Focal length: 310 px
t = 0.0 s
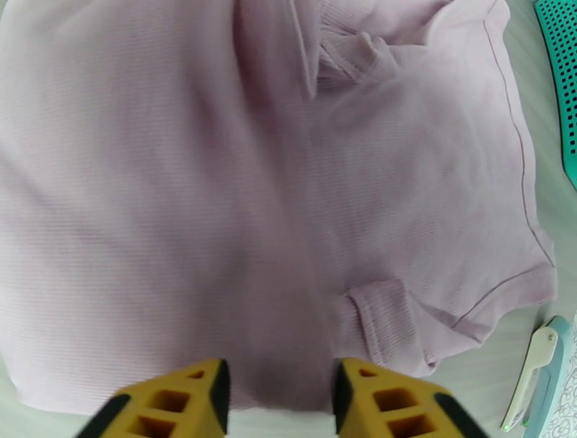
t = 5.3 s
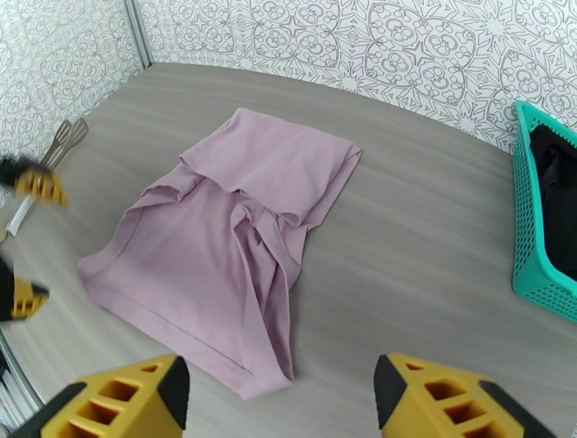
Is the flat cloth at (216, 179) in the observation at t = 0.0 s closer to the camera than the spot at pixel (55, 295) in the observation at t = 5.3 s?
Yes
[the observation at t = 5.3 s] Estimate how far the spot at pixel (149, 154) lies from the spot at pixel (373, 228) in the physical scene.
14.3 inches
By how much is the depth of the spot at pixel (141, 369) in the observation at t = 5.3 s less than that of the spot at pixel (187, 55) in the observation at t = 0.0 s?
1.0 inches
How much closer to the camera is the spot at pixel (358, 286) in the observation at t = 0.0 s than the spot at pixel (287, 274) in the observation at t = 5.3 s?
7.6 inches
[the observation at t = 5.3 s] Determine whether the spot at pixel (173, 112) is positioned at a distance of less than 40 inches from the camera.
Yes
